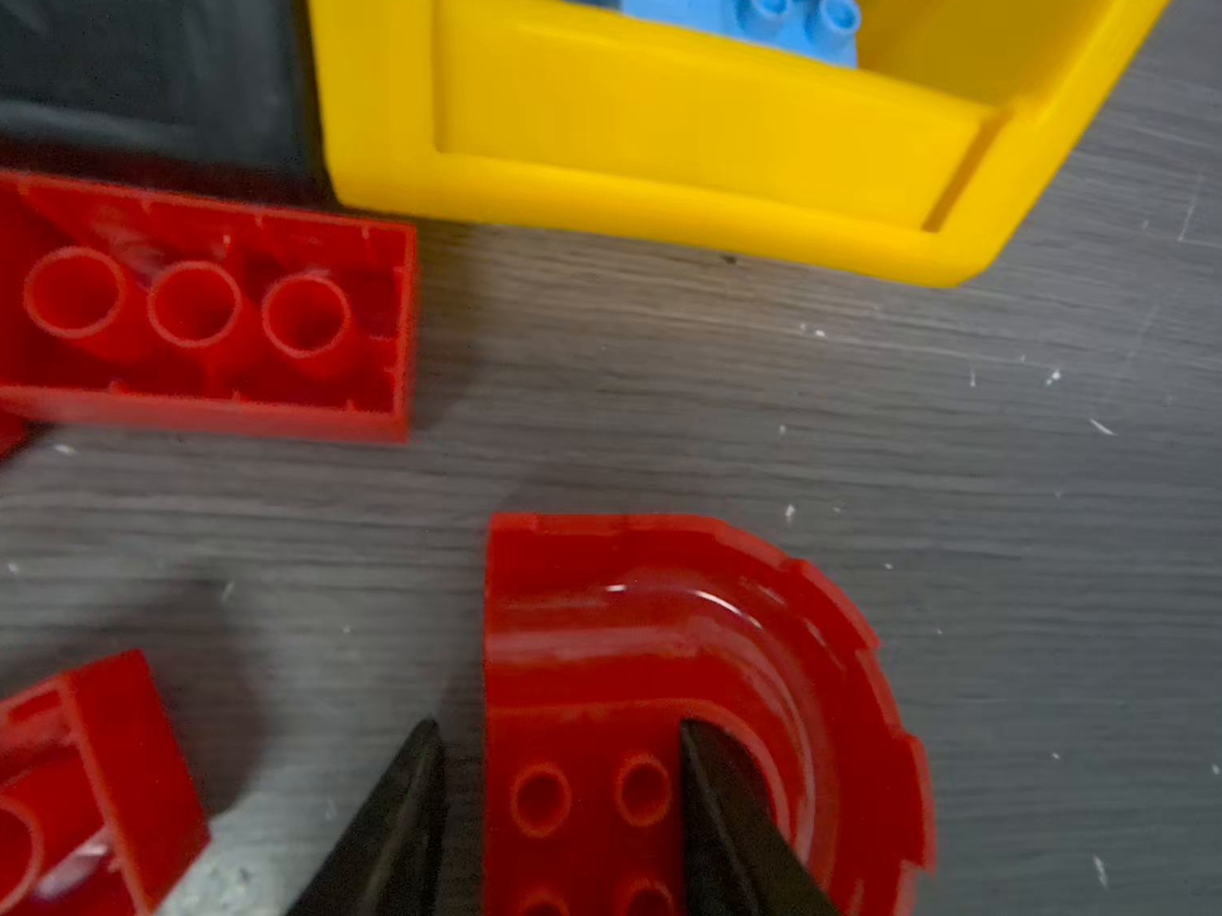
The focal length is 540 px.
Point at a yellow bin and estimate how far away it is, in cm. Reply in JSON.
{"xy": [508, 106], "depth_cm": 7.9}
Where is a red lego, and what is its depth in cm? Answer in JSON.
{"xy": [41, 810], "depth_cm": 7.2}
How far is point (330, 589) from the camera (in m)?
0.100
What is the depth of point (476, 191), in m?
0.083
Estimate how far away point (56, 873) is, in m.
0.076
